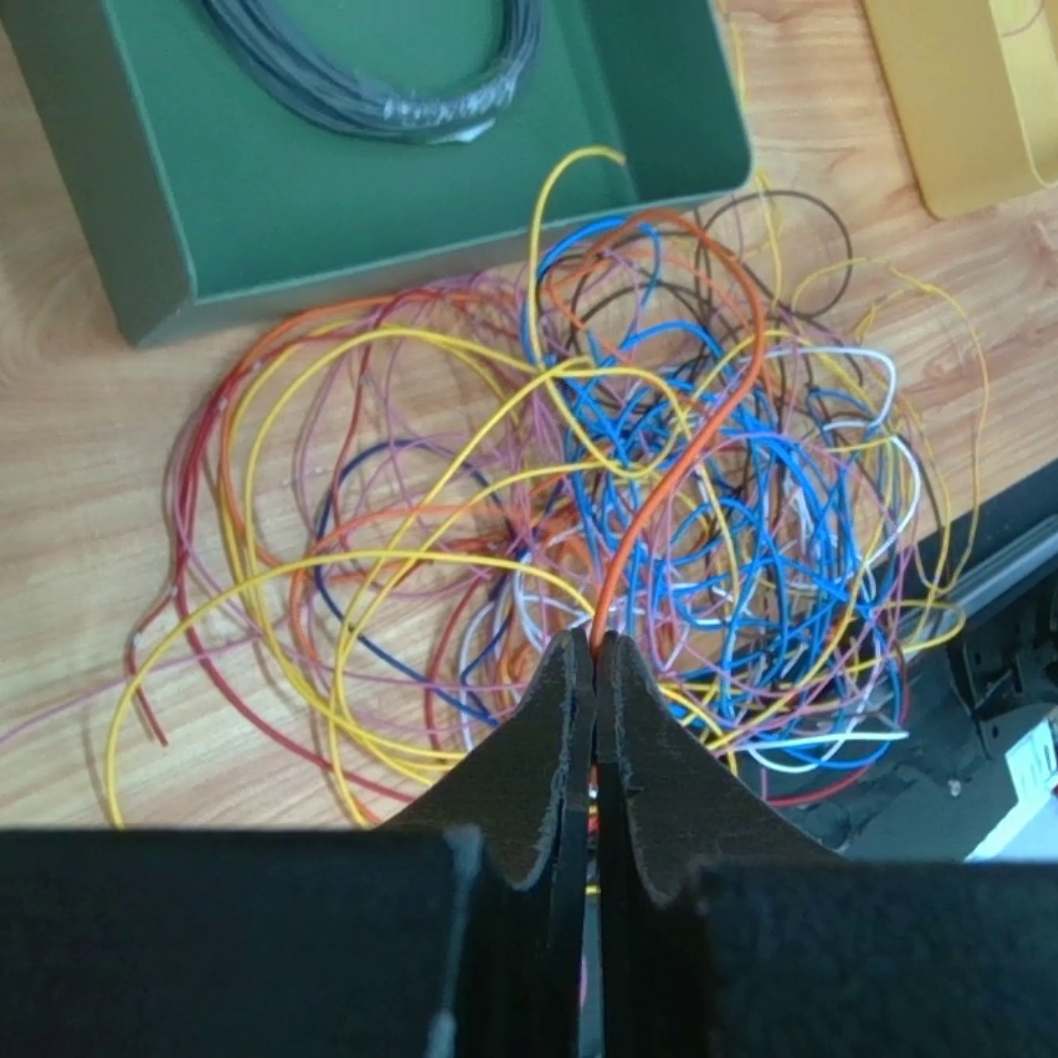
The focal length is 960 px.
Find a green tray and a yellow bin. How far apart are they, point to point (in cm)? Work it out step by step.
Green tray: pixel (257, 218), depth ~ 27.6 cm
Yellow bin: pixel (976, 90), depth ~ 43.5 cm
Gap in the image plane ~ 29.5 cm
Depth gap = 43.5 - 27.6 = 15.9 cm
Straight-line distance = sqrt(gap in the image plane**2 + depth gap**2) = sqrt(29.5**2 + 15.9**2) = 33.5 cm
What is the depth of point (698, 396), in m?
0.35
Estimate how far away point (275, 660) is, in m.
0.27
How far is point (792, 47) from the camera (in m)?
0.43
